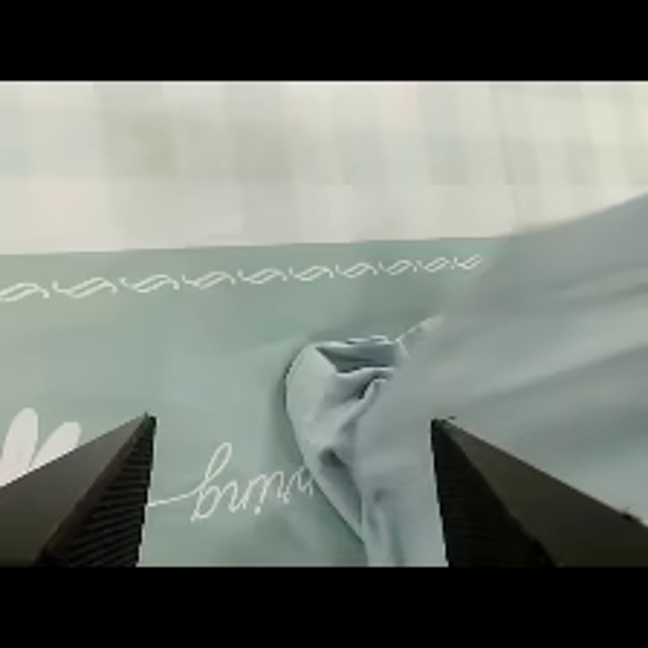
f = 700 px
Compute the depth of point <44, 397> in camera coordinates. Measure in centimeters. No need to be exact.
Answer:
33 centimeters.
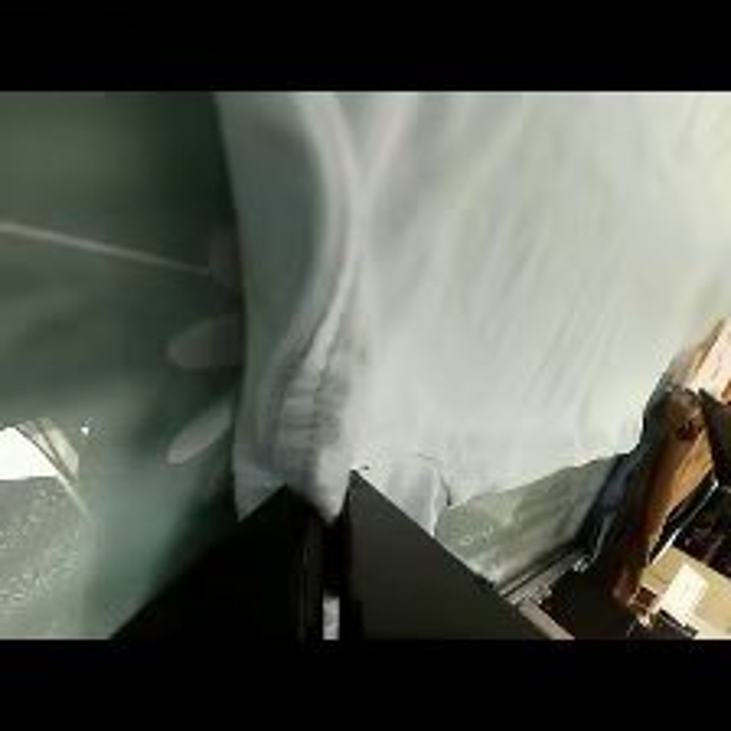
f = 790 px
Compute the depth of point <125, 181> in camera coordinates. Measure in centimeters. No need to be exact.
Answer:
13 centimeters.
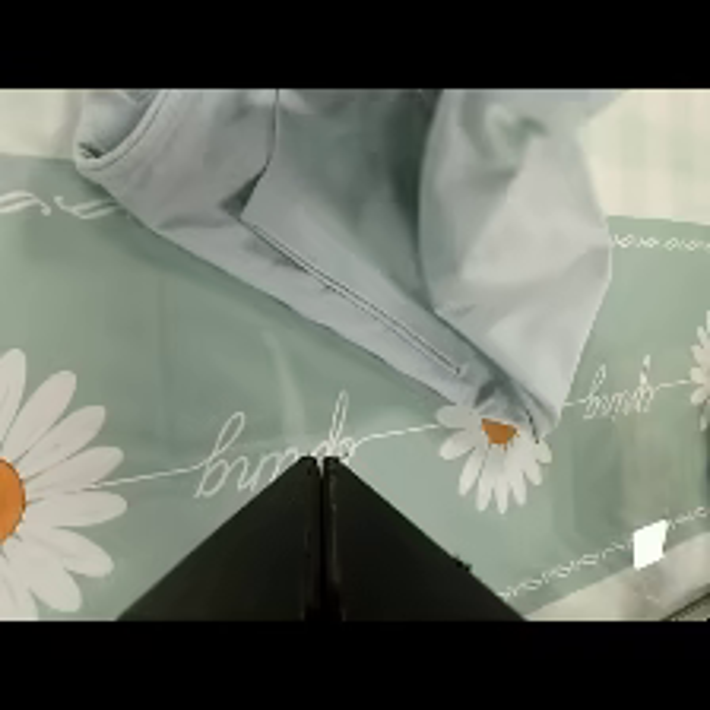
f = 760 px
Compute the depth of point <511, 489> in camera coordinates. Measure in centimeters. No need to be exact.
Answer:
49 centimeters.
